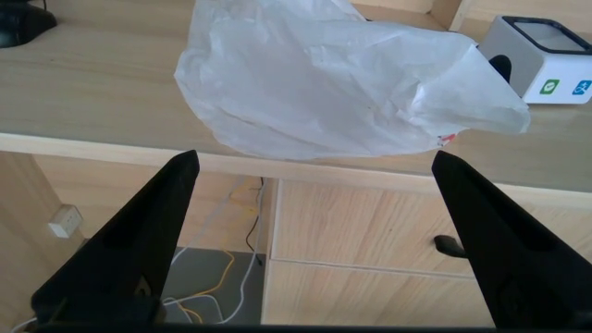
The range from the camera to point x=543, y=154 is 0.295 m.
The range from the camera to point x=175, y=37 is 0.401 m.
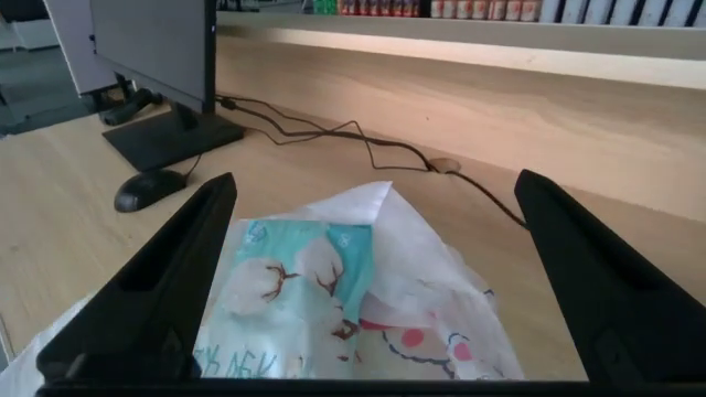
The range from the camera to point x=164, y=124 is 0.659 m.
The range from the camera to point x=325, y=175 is 0.484 m.
